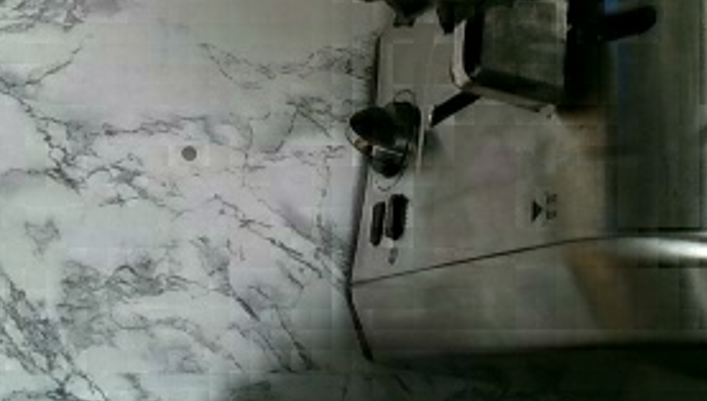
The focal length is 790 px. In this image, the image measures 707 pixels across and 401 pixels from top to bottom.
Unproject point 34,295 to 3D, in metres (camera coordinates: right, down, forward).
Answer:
(-0.118, 0.035, 0.287)

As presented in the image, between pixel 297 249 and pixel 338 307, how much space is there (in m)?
0.03

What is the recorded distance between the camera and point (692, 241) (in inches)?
7.10

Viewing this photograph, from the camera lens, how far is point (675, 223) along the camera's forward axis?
0.18 metres

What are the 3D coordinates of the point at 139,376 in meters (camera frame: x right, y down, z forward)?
(-0.081, 0.066, 0.296)

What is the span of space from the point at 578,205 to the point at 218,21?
19.2 cm

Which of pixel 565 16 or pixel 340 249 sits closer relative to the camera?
pixel 565 16

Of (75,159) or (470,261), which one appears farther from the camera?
(75,159)

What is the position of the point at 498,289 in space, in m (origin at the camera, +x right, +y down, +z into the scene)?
(0.039, 0.024, 0.219)

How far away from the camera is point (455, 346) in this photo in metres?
0.25

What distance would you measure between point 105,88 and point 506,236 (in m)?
0.18

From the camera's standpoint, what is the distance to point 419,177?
10.60 inches

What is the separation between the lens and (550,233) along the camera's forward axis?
0.656 ft

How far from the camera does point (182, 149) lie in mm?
317

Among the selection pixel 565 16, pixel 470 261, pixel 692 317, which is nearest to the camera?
pixel 692 317

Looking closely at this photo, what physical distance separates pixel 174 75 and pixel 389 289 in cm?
12.8

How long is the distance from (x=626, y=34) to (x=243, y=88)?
0.18 meters

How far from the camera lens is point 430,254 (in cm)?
25.2

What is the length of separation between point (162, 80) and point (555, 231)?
0.18 m

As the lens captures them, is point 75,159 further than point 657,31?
Yes

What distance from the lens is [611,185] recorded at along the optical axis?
0.19m

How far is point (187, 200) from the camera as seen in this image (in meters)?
0.31

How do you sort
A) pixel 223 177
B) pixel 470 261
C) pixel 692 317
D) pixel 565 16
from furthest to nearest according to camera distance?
pixel 223 177 > pixel 470 261 > pixel 565 16 > pixel 692 317
